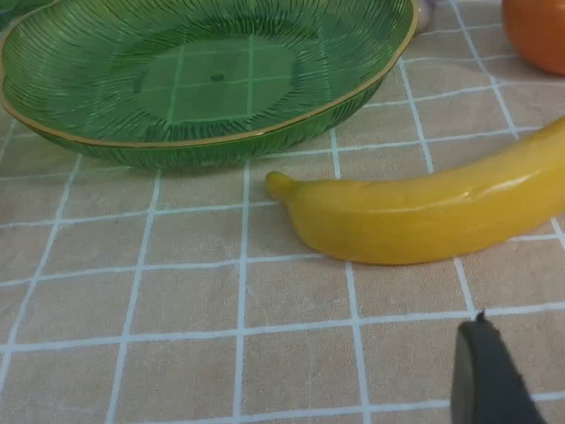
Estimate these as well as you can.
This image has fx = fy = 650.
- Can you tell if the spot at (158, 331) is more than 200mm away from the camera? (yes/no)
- Yes.
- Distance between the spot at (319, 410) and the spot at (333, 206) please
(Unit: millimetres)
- 90mm.
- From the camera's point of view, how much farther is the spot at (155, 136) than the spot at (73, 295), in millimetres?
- 78mm.
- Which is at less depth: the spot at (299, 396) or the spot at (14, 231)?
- The spot at (299, 396).
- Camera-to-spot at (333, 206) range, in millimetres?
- 295mm.
